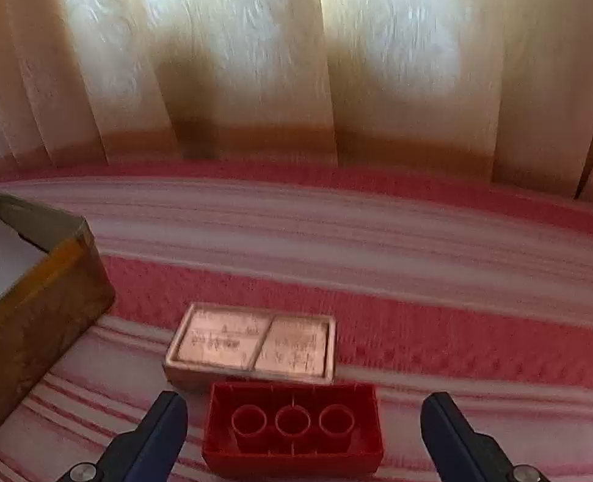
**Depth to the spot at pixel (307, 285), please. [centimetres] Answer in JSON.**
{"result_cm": 21.5}

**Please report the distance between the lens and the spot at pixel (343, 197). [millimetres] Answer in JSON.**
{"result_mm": 303}

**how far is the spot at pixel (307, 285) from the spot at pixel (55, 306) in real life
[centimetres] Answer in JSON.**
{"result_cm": 14.0}

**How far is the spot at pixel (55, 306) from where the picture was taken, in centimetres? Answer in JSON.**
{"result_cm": 15.9}

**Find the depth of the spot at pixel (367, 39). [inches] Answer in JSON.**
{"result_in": 11.3}

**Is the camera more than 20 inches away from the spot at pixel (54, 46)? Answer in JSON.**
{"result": false}

